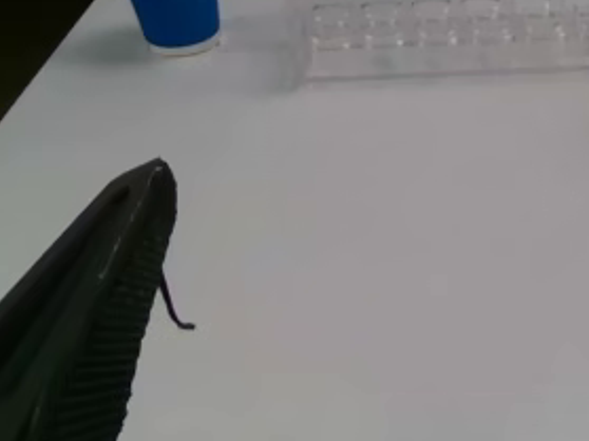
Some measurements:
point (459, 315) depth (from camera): 31.2 centimetres.
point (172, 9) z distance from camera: 50.5 centimetres.
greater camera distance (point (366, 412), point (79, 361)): Point (366, 412).
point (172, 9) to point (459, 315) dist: 32.2 centimetres.
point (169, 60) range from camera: 53.1 centimetres.
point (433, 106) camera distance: 44.3 centimetres.
